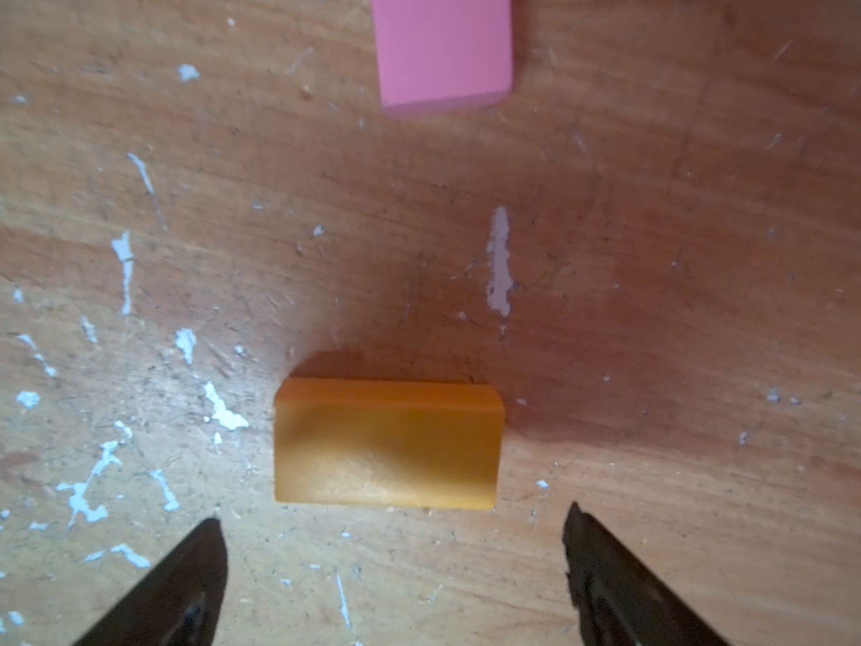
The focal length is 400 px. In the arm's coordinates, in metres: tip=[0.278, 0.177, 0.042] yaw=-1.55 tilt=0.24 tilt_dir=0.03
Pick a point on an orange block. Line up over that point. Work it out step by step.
Orange block: at (388, 443)
Going straight down, the gripper lands at: (400, 499)
Gap right in the image: about -0.003 m
Gap up in the image: about 0.015 m
Image right, in the arm's axes = (cos(yaw), sin(yaw)) = (cos(-1.55), sin(-1.55)) = (0.021, -1.000)
Image up, in the arm's axes = (-sin(yaw), cos(yaw)) = (1.000, 0.021)
Move = gap right * image right + gap up * image up = -0.003 * (0.021, -1.000) + 0.015 * (1.000, 0.021) = (0.015, 0.003) m
Target = tip + move = (0.278, 0.177) + (0.015, 0.003) = (0.293, 0.180) m
Length of the move = sqrt(0.015^2 + 0.003^2) = 0.015 m
Already lined up (within 0.02 m)? 0.015 < 0.02, so yes
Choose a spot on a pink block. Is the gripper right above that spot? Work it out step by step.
Pink block: at (442, 29)
Going straight down, the gripper lands at: (400, 499)
Gap right in the image: about 0.009 m
Gap up in the image: about 0.108 m
Image right, in the arm's axes = (cos(yaw), sin(yaw)) = (cos(-1.55), sin(-1.55)) = (0.021, -1.000)
Image up, in the arm's axes = (-sin(yaw), cos(yaw)) = (1.000, 0.021)
Move = gap right * image right + gap up * image up = 0.009 * (0.021, -1.000) + 0.108 * (1.000, 0.021) = (0.108, -0.007) m
Target = tip + move = (0.278, 0.177) + (0.108, -0.007) = (0.386, 0.170) m
Length of the move = sqrt(0.108^2 + (-0.007)^2) = 0.108 m
Lined up (within 0.02 m)? 0.108 >= 0.02, so no
